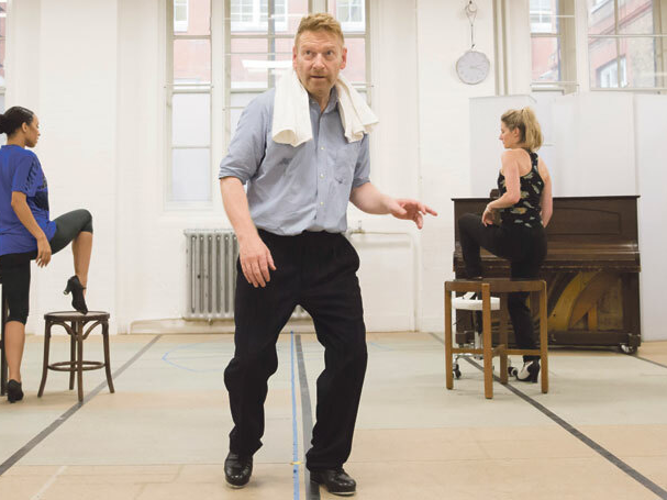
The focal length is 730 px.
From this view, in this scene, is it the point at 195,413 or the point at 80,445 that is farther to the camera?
the point at 195,413

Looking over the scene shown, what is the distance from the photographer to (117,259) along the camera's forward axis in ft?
21.5

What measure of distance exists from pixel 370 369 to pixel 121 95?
3.66m

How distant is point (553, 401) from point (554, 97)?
3218mm

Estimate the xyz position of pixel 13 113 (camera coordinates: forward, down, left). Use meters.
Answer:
(3.70, -0.69, 1.62)

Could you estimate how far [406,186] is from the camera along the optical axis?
687cm

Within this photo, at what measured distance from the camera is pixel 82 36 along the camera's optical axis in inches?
256

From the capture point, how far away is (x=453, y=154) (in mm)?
6575

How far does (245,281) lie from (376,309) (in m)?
4.65

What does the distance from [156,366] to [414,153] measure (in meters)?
3.19

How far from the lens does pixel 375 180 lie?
6939 mm

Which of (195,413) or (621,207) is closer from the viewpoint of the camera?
(195,413)

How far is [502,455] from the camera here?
8.61 ft

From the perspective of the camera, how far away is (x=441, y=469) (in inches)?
96.9

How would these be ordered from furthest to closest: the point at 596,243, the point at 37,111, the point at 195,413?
1. the point at 37,111
2. the point at 596,243
3. the point at 195,413

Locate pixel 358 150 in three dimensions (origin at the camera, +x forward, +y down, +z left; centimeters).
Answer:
(230, -31, -8)

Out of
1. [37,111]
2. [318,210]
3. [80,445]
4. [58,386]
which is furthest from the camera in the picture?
[37,111]

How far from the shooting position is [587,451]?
8.79 ft

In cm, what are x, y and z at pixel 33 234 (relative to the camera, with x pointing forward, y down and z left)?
(359, -8, 148)

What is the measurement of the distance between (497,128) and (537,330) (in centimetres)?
165

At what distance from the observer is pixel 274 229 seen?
2.14 meters

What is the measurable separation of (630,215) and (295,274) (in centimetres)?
369

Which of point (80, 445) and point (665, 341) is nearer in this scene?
point (80, 445)
